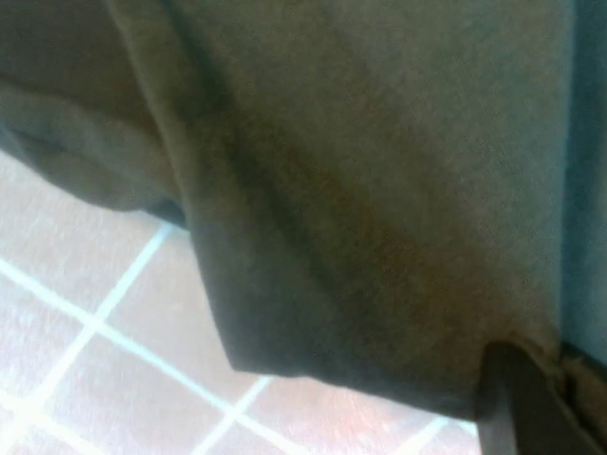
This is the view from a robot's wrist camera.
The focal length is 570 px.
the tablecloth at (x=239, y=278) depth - 0.120 metres
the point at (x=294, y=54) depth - 0.110 metres
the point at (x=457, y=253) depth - 0.111 metres
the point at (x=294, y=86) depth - 0.111 metres
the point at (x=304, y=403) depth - 0.157 metres
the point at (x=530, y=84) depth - 0.105 metres
